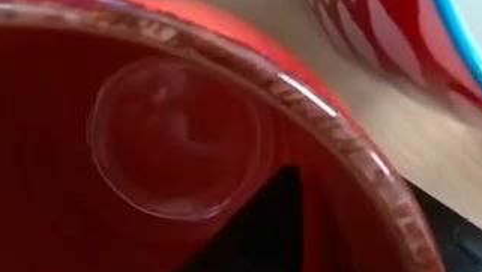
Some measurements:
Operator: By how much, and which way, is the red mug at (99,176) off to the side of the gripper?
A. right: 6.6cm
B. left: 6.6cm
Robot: B
